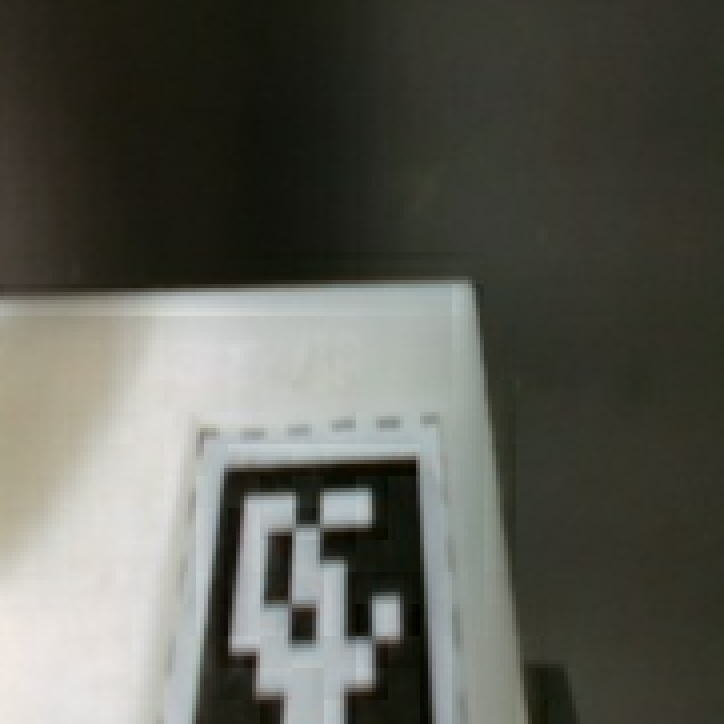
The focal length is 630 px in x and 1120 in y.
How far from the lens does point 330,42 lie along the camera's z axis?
12.1 cm

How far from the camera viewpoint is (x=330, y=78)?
12.4 cm

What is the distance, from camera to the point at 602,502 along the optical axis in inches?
7.14

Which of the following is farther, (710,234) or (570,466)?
(570,466)

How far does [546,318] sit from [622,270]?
18 mm

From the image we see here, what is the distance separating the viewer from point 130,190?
131mm

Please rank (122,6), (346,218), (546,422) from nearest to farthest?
(122,6) → (346,218) → (546,422)

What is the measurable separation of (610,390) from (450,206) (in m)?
0.058

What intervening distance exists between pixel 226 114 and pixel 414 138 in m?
0.038

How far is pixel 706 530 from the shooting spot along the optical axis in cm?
19.0

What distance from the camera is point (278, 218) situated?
0.136 meters

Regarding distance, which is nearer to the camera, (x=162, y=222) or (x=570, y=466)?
(x=162, y=222)

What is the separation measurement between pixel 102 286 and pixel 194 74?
0.037 meters

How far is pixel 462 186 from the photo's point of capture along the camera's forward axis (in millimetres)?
135

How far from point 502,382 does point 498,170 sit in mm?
37

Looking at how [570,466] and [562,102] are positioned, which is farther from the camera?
[570,466]

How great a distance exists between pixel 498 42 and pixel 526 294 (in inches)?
1.52

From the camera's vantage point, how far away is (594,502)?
0.181 meters

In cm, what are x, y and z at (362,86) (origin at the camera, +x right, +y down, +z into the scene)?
(0.0, -3.1, 12.5)

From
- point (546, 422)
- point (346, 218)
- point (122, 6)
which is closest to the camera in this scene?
point (122, 6)

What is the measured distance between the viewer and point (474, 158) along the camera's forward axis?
13.3cm

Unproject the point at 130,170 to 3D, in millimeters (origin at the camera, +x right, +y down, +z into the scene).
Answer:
(-46, -22, 129)

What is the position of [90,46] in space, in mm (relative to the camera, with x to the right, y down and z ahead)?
(-49, -32, 119)
